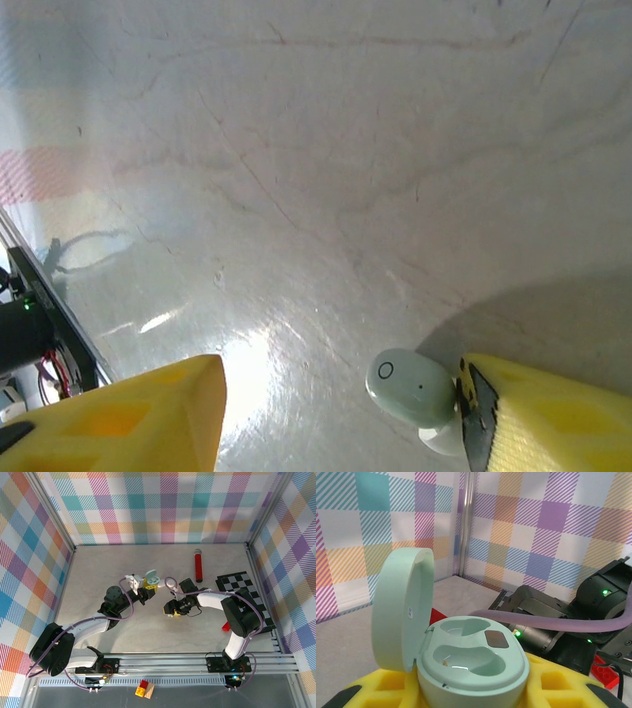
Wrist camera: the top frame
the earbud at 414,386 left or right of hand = Right
